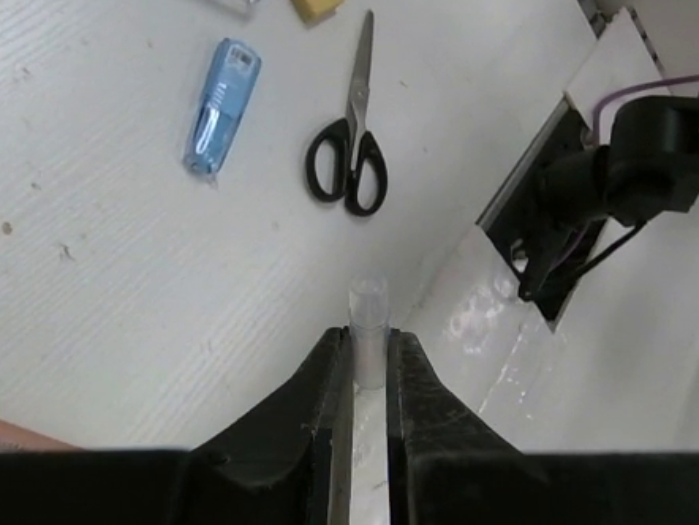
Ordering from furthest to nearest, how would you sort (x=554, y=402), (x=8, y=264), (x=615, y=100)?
(x=615, y=100) → (x=554, y=402) → (x=8, y=264)

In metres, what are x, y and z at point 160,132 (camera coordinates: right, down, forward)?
(-0.104, -0.072, 0.353)

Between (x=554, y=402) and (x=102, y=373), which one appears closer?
(x=102, y=373)

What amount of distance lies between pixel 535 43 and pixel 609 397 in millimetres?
348

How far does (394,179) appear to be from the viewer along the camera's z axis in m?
0.45

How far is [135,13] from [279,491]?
360 millimetres

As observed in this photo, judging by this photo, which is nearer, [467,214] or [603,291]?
[467,214]

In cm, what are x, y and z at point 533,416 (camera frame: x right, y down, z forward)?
(15.5, 12.9, 50.5)

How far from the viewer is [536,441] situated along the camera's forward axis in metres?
0.50

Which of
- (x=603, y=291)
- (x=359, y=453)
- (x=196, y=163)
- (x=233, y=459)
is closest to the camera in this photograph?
(x=233, y=459)

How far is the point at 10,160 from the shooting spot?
0.31 metres

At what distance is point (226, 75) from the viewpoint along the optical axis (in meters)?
0.37

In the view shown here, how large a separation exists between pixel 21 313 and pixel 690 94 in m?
0.74

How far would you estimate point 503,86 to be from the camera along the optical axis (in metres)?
0.55

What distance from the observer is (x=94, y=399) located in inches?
12.35

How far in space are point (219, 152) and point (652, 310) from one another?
506mm

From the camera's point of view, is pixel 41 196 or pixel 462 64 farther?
pixel 462 64

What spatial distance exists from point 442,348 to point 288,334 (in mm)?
129

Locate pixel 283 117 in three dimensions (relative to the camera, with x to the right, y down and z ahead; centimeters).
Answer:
(-4.1, -9.2, 40.2)

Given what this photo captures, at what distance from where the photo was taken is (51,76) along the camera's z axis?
12.76 inches

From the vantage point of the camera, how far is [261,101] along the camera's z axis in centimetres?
39.4

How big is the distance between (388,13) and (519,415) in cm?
33.3

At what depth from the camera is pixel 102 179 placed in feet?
1.09
